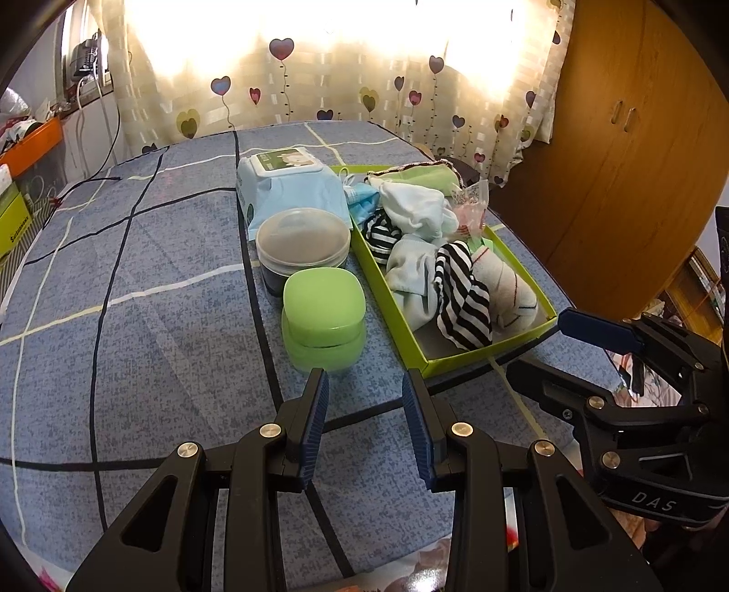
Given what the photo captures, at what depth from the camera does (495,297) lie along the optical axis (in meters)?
0.21

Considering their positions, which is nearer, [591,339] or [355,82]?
[591,339]

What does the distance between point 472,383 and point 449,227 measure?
151 mm

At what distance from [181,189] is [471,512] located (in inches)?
17.92

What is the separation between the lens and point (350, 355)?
17.5cm

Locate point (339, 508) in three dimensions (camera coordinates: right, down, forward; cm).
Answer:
(-1.4, 12.1, 13.5)

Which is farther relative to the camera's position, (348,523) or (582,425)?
(348,523)

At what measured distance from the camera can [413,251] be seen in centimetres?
21.9

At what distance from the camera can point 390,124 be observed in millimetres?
687

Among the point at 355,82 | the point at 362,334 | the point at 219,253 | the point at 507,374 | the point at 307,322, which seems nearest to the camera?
the point at 507,374

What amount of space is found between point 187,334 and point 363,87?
74.6 cm

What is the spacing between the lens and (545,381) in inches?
3.99

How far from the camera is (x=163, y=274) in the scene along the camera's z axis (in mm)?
227

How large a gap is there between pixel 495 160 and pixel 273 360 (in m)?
1.04

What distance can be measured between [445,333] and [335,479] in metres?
0.12

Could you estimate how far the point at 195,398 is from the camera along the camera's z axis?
16.4 cm

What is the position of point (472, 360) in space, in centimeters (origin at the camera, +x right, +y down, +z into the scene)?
(8.4, 4.2, 20.0)

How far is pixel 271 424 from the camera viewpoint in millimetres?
81

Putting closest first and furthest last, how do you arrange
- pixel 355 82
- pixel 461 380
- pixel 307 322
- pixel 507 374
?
pixel 507 374 → pixel 307 322 → pixel 461 380 → pixel 355 82

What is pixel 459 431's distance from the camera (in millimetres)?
77

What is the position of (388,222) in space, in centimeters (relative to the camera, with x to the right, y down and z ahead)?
(2.6, -8.3, 26.8)

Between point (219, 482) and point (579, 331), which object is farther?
point (579, 331)

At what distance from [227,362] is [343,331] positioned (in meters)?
0.10
